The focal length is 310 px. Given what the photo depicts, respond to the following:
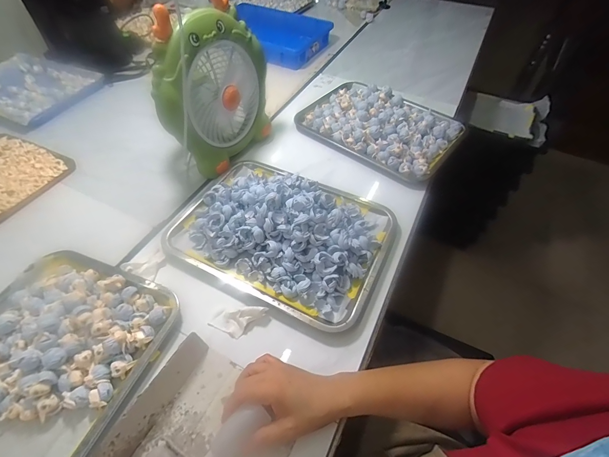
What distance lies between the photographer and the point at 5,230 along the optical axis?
56.6cm

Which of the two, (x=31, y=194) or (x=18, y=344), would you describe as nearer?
(x=18, y=344)

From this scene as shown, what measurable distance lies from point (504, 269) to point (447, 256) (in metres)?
0.238

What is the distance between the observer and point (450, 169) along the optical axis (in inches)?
48.93

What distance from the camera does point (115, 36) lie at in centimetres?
93.4

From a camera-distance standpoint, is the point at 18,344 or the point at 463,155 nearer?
the point at 18,344

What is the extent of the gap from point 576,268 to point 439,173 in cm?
73.6

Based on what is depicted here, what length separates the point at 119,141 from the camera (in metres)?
0.718

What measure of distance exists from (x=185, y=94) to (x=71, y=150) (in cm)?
37.8

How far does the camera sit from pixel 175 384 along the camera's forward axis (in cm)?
38.4

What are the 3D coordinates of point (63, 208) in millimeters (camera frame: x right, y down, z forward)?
(-479, -40, 613)

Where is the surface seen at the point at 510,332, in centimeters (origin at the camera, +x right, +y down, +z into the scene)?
(95.4, 48.3, 143.2)

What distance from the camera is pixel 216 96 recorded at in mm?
572

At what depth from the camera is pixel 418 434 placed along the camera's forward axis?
1.490 ft

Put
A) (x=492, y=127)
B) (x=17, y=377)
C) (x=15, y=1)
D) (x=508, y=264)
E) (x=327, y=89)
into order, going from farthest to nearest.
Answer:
1. (x=15, y=1)
2. (x=508, y=264)
3. (x=492, y=127)
4. (x=327, y=89)
5. (x=17, y=377)

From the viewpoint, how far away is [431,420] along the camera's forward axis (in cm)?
37.2

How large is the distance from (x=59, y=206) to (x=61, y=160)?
125 millimetres

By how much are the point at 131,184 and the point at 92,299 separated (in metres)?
0.293

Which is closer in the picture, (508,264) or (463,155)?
(463,155)

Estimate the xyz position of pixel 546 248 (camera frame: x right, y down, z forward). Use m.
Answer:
(1.017, 0.083, 1.301)

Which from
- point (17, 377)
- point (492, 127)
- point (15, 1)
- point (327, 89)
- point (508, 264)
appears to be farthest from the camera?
point (15, 1)

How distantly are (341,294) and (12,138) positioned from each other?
0.826m

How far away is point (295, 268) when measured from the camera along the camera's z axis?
480 millimetres
